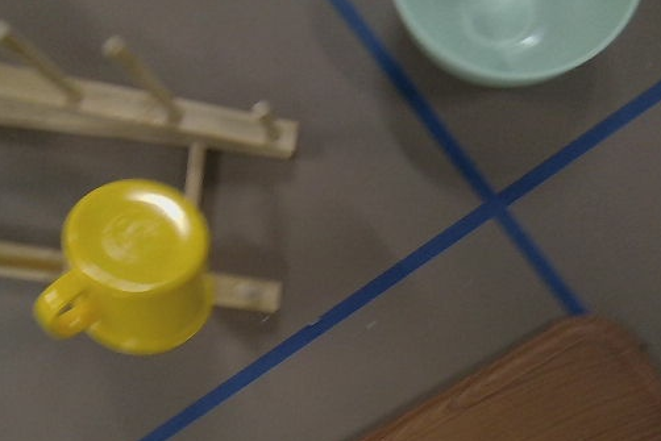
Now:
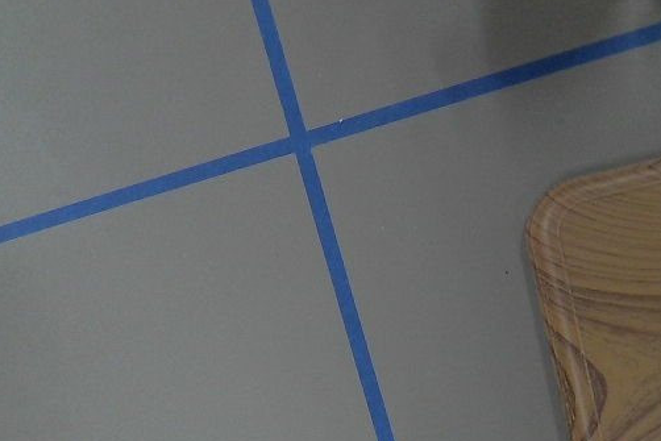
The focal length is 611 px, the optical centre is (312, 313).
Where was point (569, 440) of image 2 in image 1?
out of view
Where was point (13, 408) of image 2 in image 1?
out of view
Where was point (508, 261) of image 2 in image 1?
out of view
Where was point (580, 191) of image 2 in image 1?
out of view
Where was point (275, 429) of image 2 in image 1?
out of view
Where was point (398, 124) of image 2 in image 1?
out of view
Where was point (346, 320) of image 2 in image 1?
out of view
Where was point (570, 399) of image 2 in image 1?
out of view
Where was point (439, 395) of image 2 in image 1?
out of view
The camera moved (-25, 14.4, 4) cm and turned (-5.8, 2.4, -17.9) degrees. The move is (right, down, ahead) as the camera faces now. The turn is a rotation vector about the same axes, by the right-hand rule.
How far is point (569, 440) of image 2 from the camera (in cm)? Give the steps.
Same point in image 1: out of view, so can't triangulate
Depth by eye ≈ 37.3 cm
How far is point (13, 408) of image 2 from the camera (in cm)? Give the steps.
Same point in image 1: out of view, so can't triangulate
Depth by eye ≈ 39.6 cm
